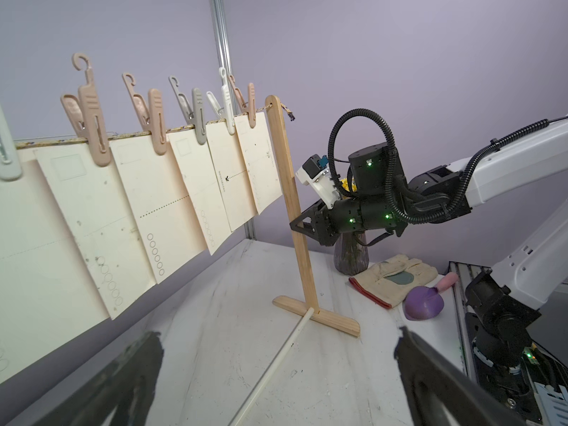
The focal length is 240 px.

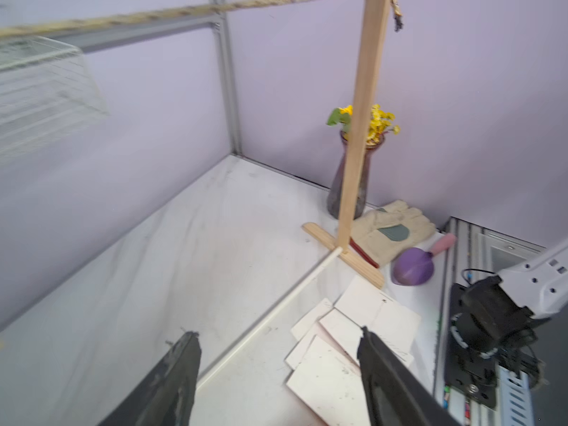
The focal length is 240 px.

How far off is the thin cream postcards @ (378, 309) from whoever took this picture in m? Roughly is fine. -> 0.48 m.
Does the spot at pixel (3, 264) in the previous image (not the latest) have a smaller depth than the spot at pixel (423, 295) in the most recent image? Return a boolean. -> True
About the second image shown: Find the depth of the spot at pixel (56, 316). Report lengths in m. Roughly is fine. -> 0.46 m.
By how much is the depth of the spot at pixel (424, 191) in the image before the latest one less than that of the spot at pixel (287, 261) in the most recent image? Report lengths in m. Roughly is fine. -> 0.23 m.
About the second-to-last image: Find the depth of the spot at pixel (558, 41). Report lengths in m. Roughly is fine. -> 0.49 m.
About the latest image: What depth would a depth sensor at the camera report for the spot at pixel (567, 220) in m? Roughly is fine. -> 0.54 m.
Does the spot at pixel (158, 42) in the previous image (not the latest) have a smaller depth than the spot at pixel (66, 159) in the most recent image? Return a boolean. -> False
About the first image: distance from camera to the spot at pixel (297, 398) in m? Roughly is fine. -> 0.42 m.
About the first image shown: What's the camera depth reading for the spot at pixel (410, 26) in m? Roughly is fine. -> 0.59 m.
